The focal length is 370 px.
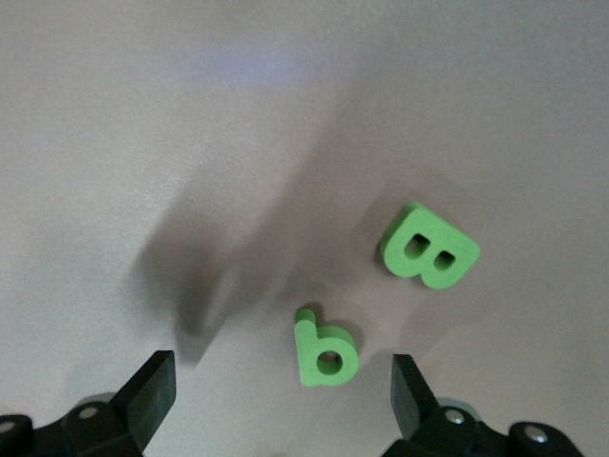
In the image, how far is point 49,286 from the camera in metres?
0.14

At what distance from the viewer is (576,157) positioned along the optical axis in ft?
0.42

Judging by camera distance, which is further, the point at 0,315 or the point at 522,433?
the point at 0,315

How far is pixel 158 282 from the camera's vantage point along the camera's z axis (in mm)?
144

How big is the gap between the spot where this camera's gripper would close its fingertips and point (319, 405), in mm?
23

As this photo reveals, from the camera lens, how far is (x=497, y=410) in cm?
16.9

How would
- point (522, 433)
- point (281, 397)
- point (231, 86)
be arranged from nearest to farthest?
point (522, 433) → point (231, 86) → point (281, 397)

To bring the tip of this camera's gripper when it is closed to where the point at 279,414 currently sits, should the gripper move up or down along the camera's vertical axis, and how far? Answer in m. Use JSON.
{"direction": "down", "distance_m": 0.022}

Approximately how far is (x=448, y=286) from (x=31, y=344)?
172 mm

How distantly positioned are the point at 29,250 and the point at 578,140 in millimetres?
203

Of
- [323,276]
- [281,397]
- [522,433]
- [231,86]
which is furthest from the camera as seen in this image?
[281,397]

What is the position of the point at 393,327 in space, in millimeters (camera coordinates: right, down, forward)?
(36, 39, 152)

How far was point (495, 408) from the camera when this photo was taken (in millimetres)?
168

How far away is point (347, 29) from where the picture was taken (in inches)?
4.46

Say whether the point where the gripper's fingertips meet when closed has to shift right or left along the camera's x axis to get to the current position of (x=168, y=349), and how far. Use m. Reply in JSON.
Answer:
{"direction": "left", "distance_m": 0.048}

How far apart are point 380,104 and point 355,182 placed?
0.03m

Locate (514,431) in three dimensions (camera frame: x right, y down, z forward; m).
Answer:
(0.055, 0.053, 0.098)

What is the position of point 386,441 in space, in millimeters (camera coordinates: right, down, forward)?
(38, 100, 176)

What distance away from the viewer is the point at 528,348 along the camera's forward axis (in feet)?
0.51

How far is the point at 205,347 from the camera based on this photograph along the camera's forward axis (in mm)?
155

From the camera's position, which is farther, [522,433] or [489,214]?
[489,214]

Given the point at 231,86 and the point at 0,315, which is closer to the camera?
the point at 231,86

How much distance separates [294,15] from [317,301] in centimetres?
10.1

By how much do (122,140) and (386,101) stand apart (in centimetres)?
9.0

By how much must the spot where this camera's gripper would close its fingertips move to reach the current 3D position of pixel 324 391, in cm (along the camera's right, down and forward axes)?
(1.8, 0.9, 0.0)

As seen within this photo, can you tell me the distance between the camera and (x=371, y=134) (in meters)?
0.12
